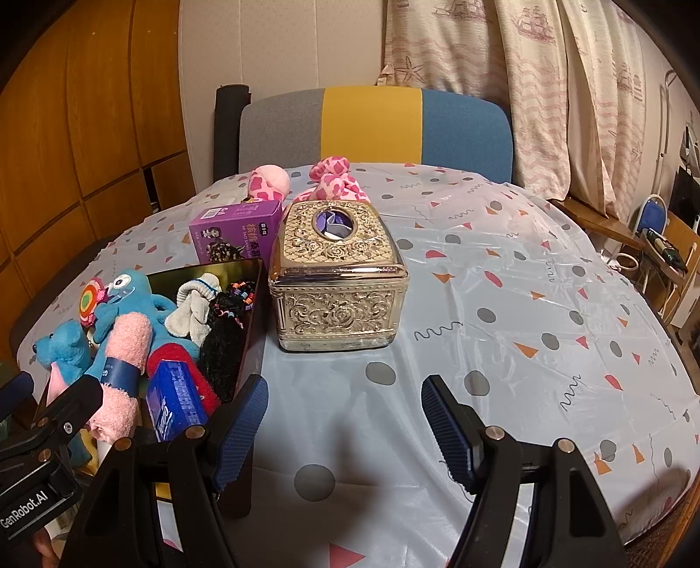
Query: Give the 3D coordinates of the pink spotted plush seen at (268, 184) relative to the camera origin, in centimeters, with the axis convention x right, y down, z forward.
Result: [-11.7, -18.7, 37.5]
